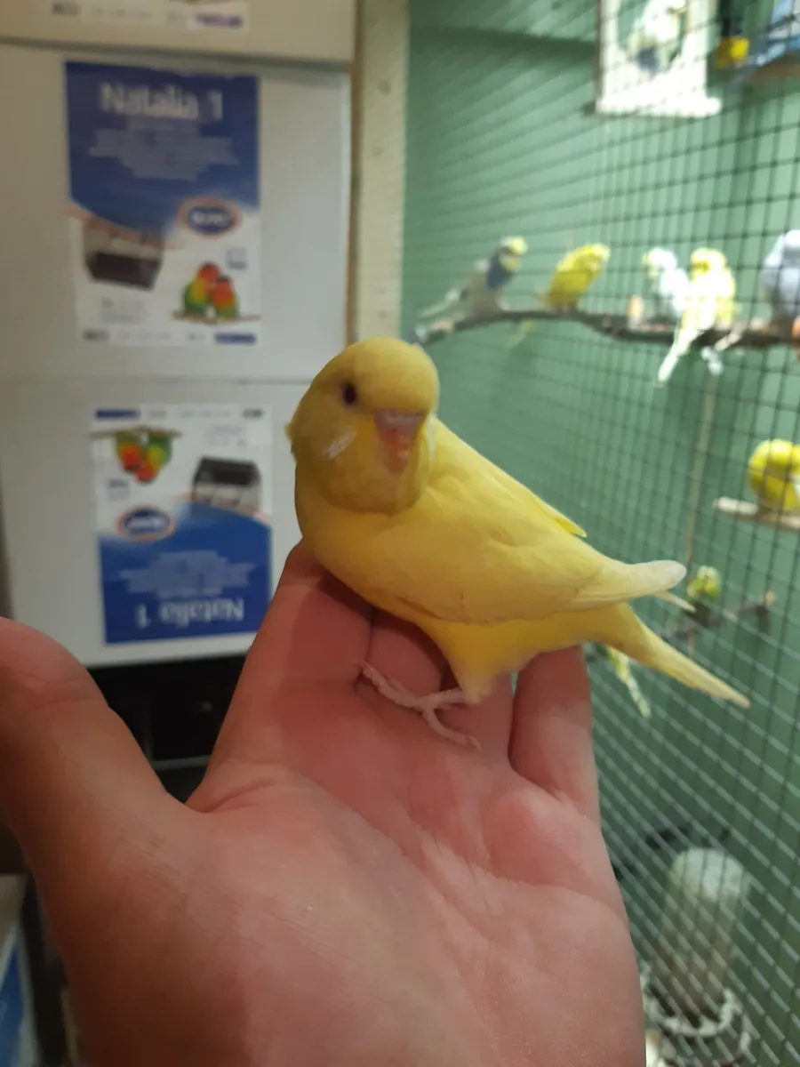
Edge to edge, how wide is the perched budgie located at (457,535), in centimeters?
About 6 centimeters
